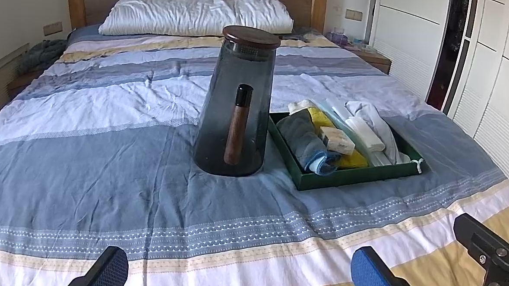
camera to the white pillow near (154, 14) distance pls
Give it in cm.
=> approx. 118.0 centimeters
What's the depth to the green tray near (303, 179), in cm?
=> approx. 41.8 centimeters
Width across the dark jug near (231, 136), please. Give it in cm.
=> approx. 10.0 centimeters
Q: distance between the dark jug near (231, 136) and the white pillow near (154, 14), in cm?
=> approx. 121.7 centimeters
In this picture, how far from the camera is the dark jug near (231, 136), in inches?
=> approx. 14.4 inches
